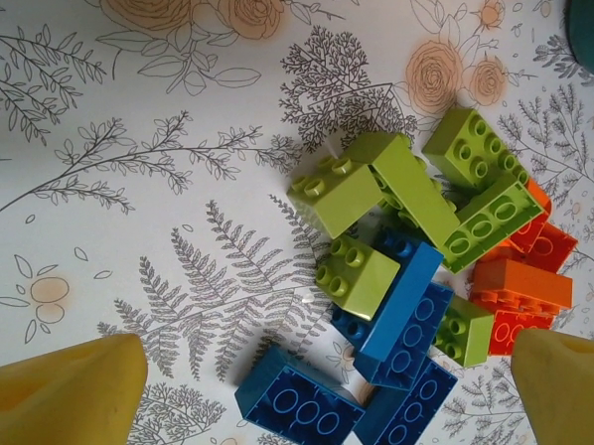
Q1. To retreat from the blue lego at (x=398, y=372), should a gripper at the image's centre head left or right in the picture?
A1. left

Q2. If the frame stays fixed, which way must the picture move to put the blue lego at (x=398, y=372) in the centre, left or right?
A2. left

